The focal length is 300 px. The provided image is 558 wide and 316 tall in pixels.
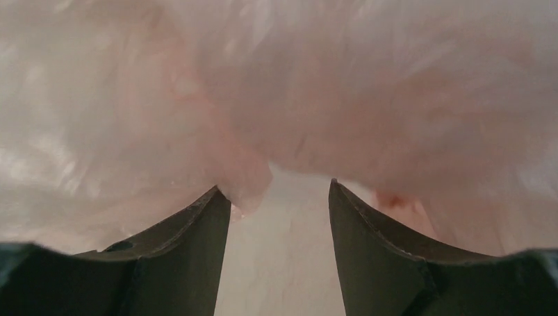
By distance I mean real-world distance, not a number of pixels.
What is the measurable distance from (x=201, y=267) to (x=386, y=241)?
0.187 ft

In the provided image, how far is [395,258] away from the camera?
0.066 meters

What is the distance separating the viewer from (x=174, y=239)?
0.263 feet

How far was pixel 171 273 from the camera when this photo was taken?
0.231 ft

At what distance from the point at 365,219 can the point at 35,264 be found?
0.083m

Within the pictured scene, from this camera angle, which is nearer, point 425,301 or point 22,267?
point 22,267

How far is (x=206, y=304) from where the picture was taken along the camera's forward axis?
0.103 metres

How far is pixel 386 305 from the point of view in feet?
0.234

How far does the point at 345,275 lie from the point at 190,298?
59 mm

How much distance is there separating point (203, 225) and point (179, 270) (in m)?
0.022

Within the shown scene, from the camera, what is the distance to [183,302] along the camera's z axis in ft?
0.259

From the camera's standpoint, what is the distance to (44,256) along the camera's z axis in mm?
38

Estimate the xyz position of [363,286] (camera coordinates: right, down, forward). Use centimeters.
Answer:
(2.5, 3.9, 9.0)

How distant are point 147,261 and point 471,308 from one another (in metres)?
0.057

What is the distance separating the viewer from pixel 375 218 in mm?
97

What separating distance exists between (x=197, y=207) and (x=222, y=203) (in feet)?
0.066

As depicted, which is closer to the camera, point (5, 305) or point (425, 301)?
point (5, 305)

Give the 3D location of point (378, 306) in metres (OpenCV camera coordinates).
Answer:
(0.026, 0.038, 0.077)

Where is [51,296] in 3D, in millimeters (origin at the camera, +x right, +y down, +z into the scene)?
(-29, 18, 39)

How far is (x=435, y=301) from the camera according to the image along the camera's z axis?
0.053 metres
